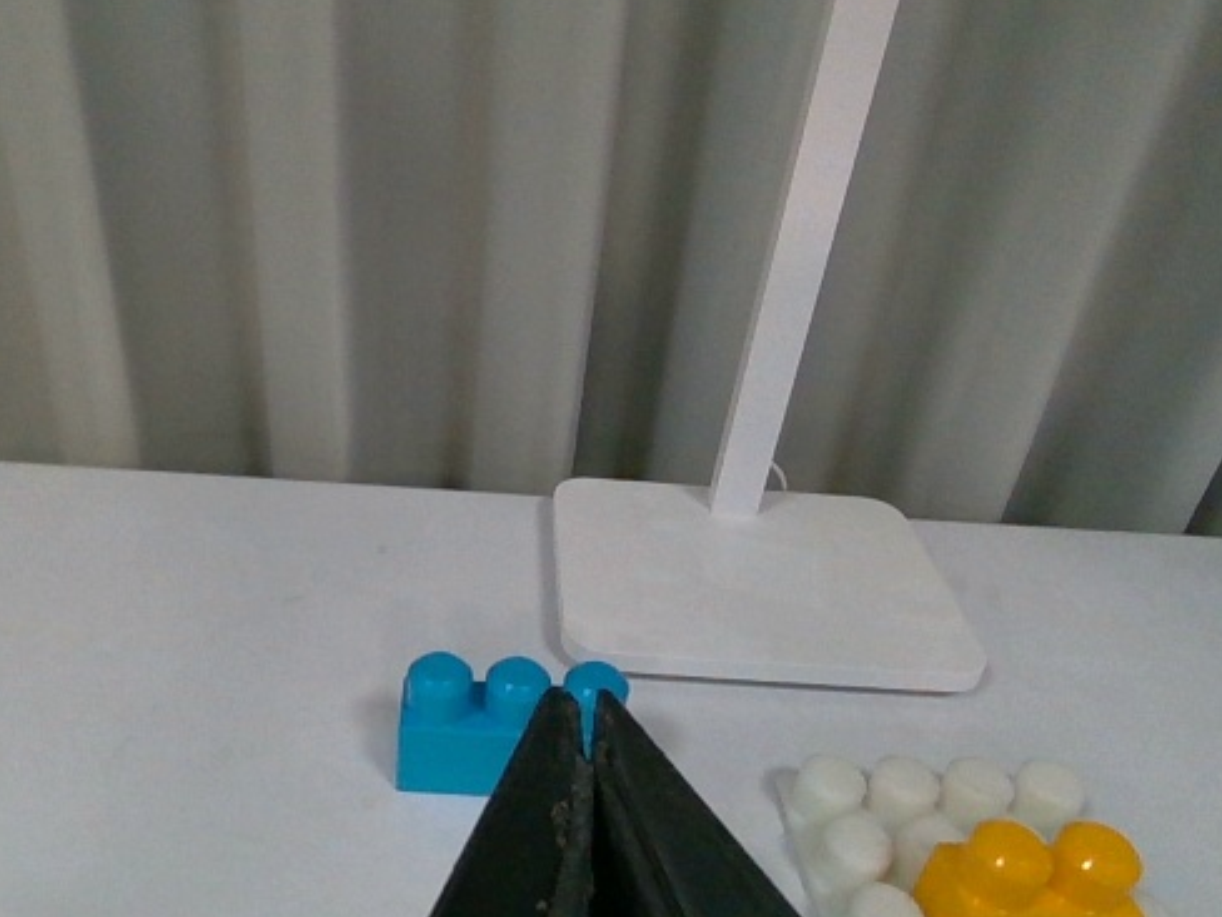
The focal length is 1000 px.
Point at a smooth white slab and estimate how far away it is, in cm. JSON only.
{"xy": [815, 590], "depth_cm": 55.4}
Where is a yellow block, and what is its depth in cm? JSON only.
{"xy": [1005, 898], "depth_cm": 33.5}
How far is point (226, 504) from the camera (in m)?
0.632
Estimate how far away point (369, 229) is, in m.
0.605
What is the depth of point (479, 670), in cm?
50.6
